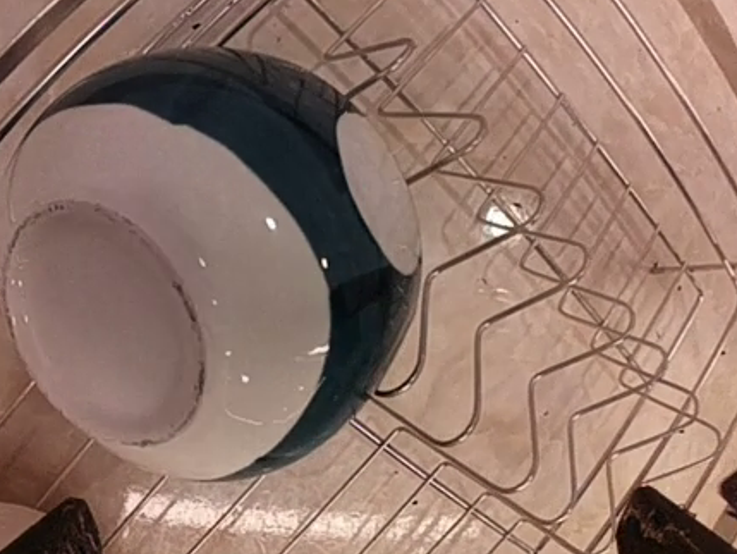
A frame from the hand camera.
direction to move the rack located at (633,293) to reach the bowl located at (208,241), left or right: left
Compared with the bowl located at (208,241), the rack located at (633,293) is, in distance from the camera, farther.
